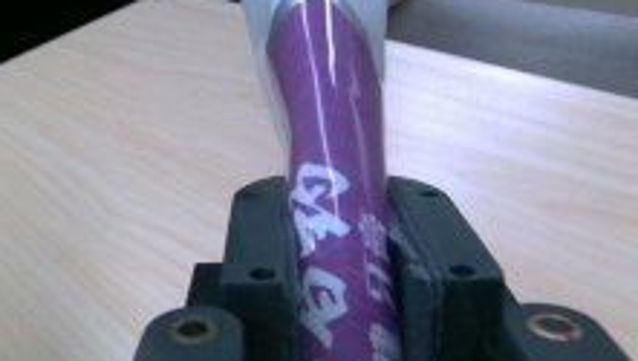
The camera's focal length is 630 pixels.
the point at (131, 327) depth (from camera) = 267 mm
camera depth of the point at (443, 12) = 1698 mm
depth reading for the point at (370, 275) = 88 mm
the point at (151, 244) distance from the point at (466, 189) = 159 mm
